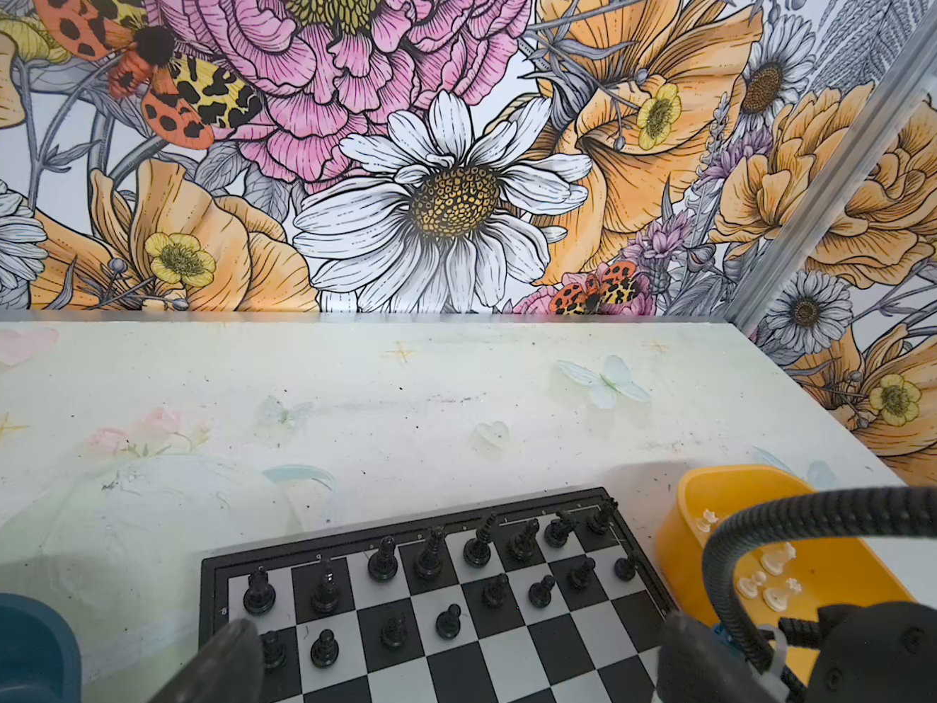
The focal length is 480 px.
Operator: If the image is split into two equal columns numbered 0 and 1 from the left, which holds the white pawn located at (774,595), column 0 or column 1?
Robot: Column 1
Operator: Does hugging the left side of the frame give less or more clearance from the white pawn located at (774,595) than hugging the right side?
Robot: More
